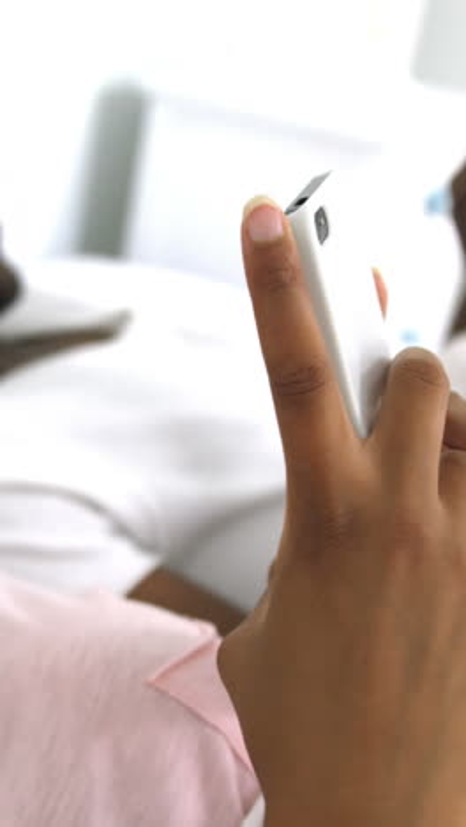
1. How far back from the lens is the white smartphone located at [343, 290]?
0.436m
